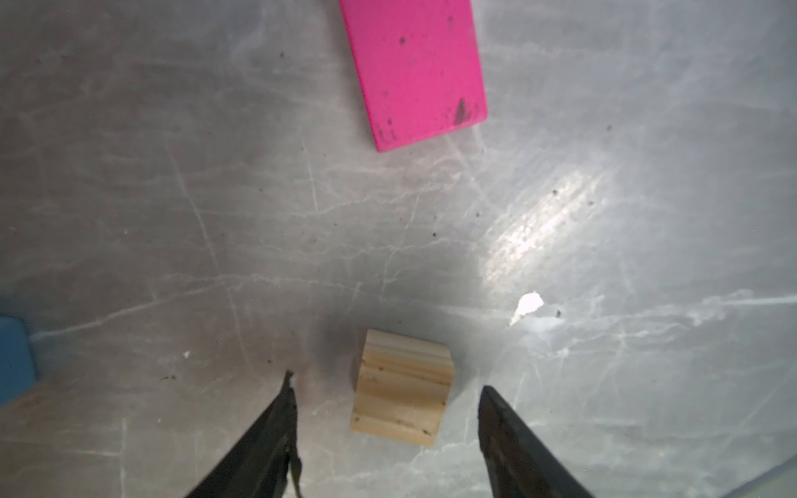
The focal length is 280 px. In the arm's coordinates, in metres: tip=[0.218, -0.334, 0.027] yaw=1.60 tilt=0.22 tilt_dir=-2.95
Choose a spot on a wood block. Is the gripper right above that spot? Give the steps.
Wood block: at (405, 379)
Spot straight below the gripper: (390, 402)
Offset right in the picture ≈ 0.004 m
Offset up in the picture ≈ 0.011 m
Picture right, in the arm's axes = (cos(yaw), sin(yaw)) = (cos(1.60), sin(1.60)) = (-0.029, 1.000)
Picture up, in the arm's axes = (-sin(yaw), cos(yaw)) = (-1.000, -0.029)
Move = offset right * picture right + offset up * picture up = 0.004 * (-0.029, 1.000) + 0.011 * (-1.000, -0.029) = (-0.011, 0.004) m
New position = tip + move = (0.218, -0.334) + (-0.011, 0.004) = (0.207, -0.330) m
Distance to move = sqrt((-0.011)^2 + 0.004^2) = 0.012 m
Lined up (within 0.02 m)? 0.012 < 0.02, so yes
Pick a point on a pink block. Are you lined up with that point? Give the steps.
Pink block: at (411, 38)
Spot straight below the gripper: (390, 402)
Offset right in the picture ≈ 0.005 m
Offset up in the picture ≈ 0.101 m
Picture right, in the arm's axes = (cos(yaw), sin(yaw)) = (cos(1.60), sin(1.60)) = (-0.029, 1.000)
Picture up, in the arm's axes = (-sin(yaw), cos(yaw)) = (-1.000, -0.029)
Move = offset right * picture right + offset up * picture up = 0.005 * (-0.029, 1.000) + 0.101 * (-1.000, -0.029) = (-0.101, 0.002) m
New position = tip + move = (0.218, -0.334) + (-0.101, 0.002) = (0.117, -0.332) m
Distance to move = sqrt((-0.101)^2 + 0.002^2) = 0.101 m
Lined up (within 0.02 m)? 0.101 >= 0.02, so no
